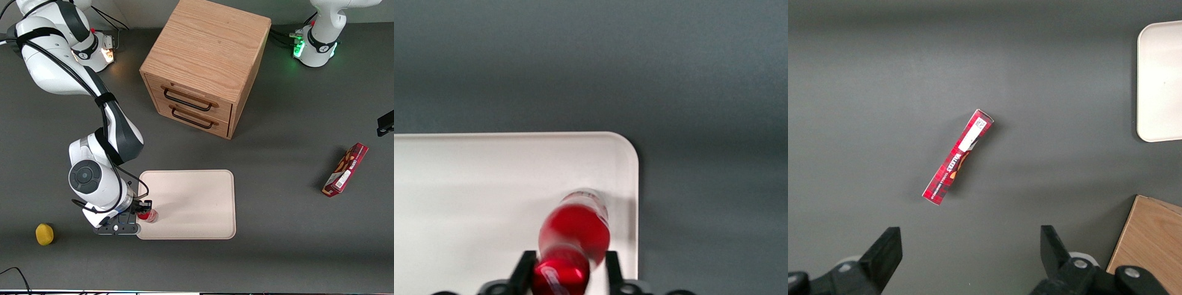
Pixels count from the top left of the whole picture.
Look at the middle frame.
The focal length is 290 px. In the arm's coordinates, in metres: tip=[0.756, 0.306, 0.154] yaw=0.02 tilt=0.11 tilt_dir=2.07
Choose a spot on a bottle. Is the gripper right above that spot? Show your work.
Bottle: pixel (574, 231)
Where the gripper would land: (567, 266)
Error right in the image ≈ 0.001 m
Error up in the image ≈ 0.012 m
Image right, in the arm's axes = (cos(yaw), sin(yaw)) = (cos(0.02), sin(0.02)) = (1.000, 0.020)
Image up, in the arm's axes = (-sin(yaw), cos(yaw)) = (-0.020, 1.000)
Move = error right * image right + error up * image up = 0.001 * (1.000, 0.020) + 0.012 * (-0.020, 1.000) = (0.001, 0.012) m
New position = tip + move = (0.756, 0.306) + (0.001, 0.012) = (0.757, 0.318) m
Distance to move = sqrt(0.001^2 + 0.012^2) = 0.012 m
Lined up (within 0.02 m)? 0.012 < 0.02, so yes
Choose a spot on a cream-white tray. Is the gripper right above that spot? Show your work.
Cream-white tray: pixel (455, 196)
Where the gripper would land: (567, 266)
Error right in the image ≈ -0.148 m
Error up in the image ≈ 0.018 m
Image right, in the arm's axes = (cos(yaw), sin(yaw)) = (cos(0.02), sin(0.02)) = (1.000, 0.020)
Image up, in the arm's axes = (-sin(yaw), cos(yaw)) = (-0.020, 1.000)
Move = error right * image right + error up * image up = -0.148 * (1.000, 0.020) + 0.018 * (-0.020, 1.000) = (-0.148, 0.015) m
New position = tip + move = (0.756, 0.306) + (-0.148, 0.015) = (0.608, 0.321) m
Distance to move = sqrt((-0.148)^2 + 0.015^2) = 0.149 m
Lined up (within 0.02 m)? 0.149 >= 0.02, so no
